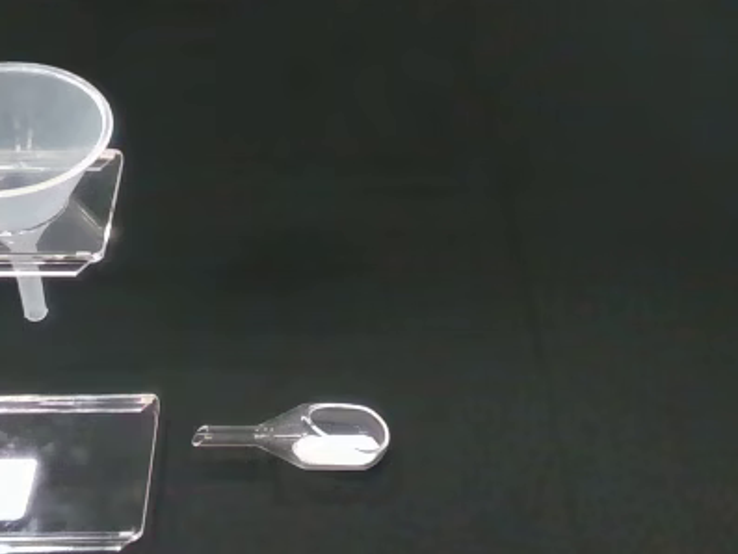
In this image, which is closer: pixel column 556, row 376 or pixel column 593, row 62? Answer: pixel column 556, row 376
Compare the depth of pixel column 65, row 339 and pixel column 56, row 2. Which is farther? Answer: pixel column 56, row 2
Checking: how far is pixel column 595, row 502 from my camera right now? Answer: around 60.6 cm
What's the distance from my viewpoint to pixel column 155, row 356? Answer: around 67.0 cm
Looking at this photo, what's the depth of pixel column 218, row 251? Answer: around 73.9 cm
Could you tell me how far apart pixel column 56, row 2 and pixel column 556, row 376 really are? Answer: around 56.3 cm
